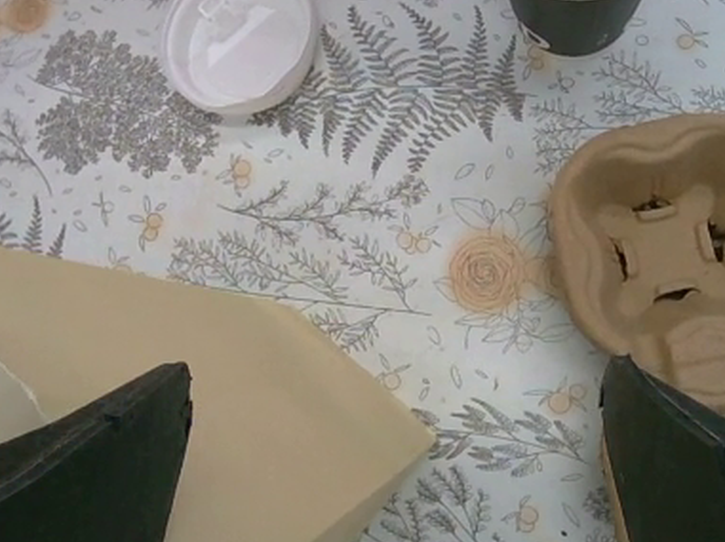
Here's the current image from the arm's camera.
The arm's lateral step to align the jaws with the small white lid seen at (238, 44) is 3.7 in to the left.
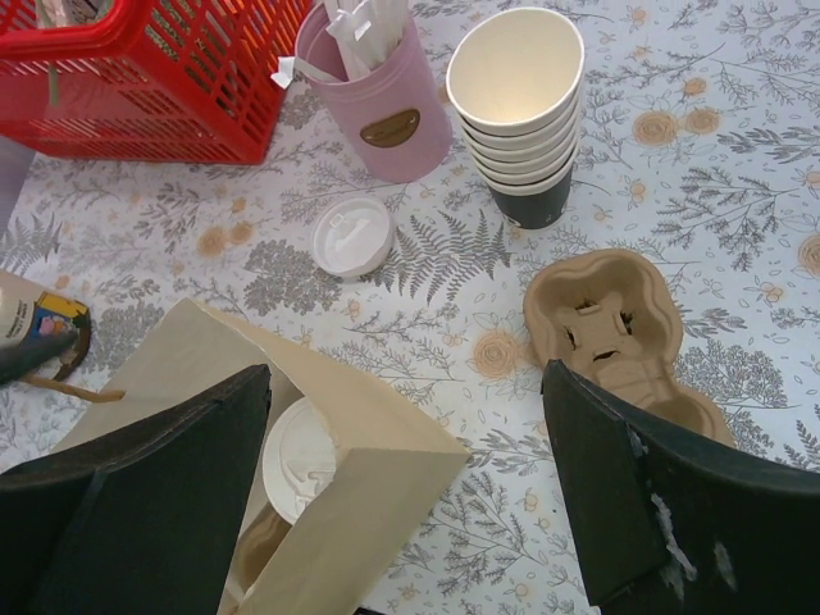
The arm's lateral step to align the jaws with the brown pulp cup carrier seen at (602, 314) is 6.3 in to the right.
